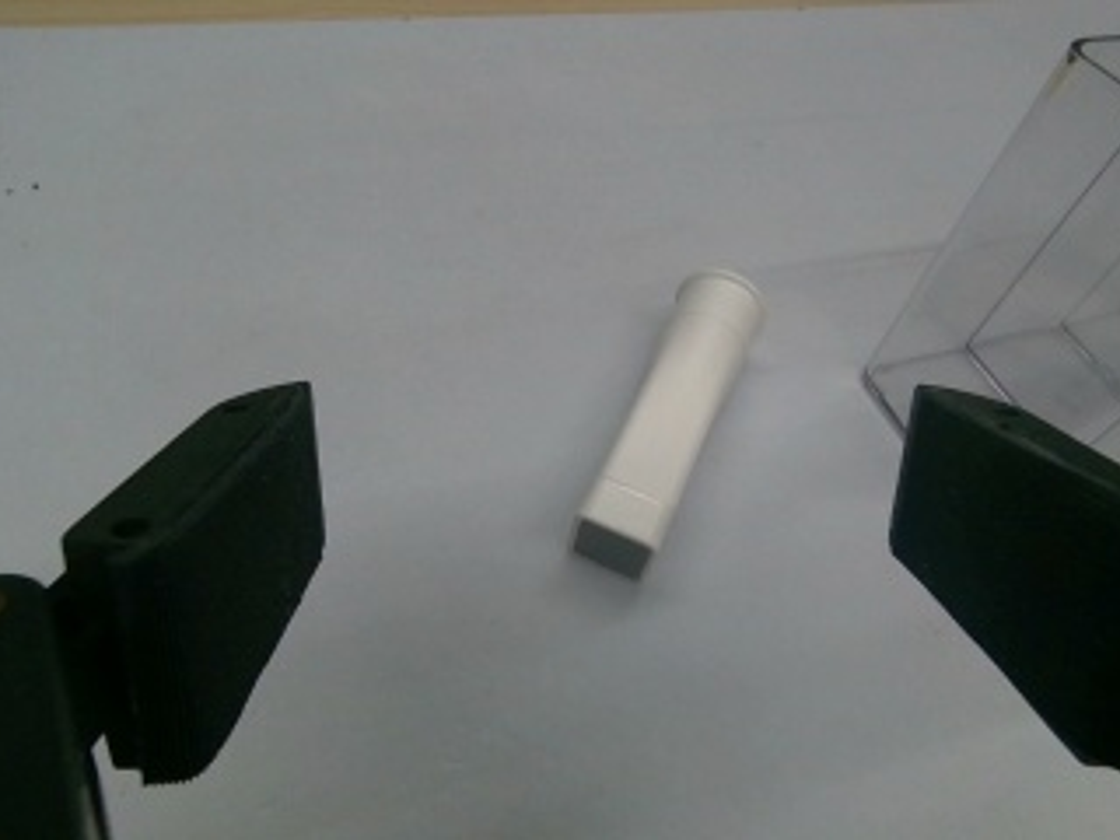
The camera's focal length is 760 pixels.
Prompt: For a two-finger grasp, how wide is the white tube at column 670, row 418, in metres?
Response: 0.019 metres

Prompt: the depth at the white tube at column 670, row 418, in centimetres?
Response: 18.6 centimetres

